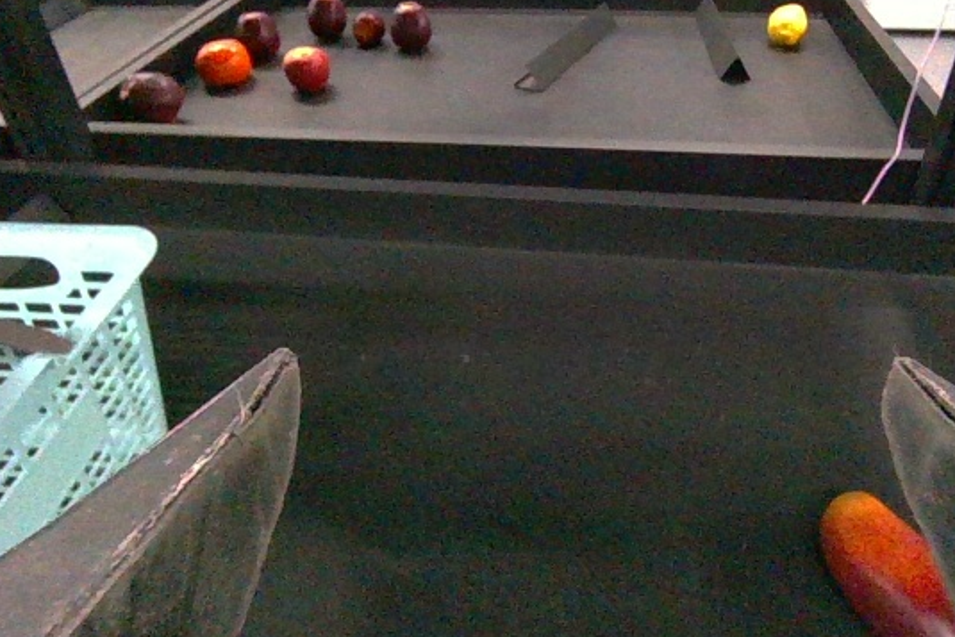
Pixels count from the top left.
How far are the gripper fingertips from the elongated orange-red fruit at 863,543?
17 in
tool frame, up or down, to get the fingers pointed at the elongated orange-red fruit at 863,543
down
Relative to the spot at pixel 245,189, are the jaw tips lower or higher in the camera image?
lower
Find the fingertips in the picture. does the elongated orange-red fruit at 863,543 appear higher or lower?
lower
